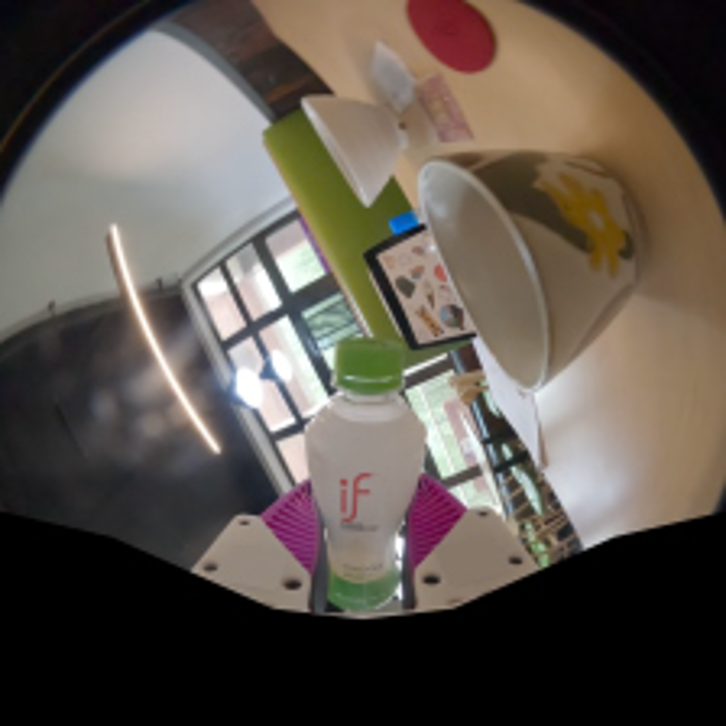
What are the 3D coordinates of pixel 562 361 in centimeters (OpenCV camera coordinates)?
(7.6, 0.0, 8.9)

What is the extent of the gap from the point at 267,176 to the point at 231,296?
1.683m

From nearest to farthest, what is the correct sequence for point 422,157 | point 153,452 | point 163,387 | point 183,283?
point 422,157 < point 153,452 < point 163,387 < point 183,283

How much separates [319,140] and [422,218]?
36.62 inches

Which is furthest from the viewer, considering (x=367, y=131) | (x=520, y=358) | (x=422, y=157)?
(x=422, y=157)

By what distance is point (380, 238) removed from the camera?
102.7cm

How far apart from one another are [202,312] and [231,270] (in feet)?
2.176

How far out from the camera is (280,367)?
2502 mm

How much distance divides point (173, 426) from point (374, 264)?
9.070 ft

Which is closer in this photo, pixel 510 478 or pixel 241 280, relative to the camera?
pixel 510 478

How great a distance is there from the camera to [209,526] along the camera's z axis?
2.187 meters

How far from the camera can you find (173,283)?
2.805 meters

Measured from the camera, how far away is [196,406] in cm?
274.5

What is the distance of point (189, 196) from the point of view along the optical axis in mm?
1434

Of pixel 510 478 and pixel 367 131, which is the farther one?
pixel 510 478

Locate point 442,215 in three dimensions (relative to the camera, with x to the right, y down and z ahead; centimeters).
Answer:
(4.2, -7.9, 13.4)

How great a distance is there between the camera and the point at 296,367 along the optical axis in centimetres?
323.5

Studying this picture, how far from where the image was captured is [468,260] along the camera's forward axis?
0.152 meters

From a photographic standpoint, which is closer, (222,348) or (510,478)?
(510,478)

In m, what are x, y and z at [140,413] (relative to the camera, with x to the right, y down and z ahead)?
(-2.094, 0.484, 2.011)

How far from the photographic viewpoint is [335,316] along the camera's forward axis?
9.938 ft

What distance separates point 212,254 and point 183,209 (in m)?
1.320

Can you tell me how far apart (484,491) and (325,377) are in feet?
7.957
